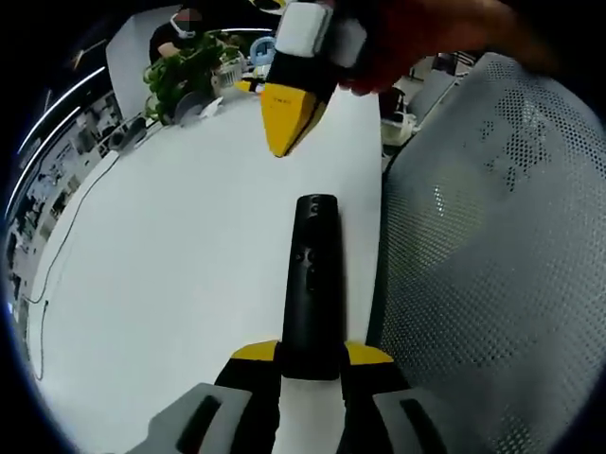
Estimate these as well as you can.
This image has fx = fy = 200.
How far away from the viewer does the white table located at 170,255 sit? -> 163mm
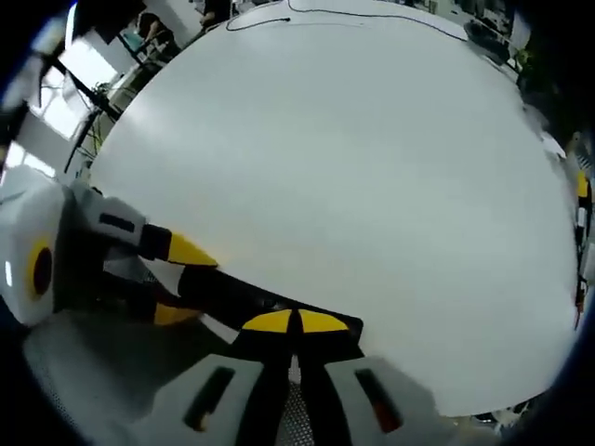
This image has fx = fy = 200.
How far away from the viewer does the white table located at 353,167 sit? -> 153mm
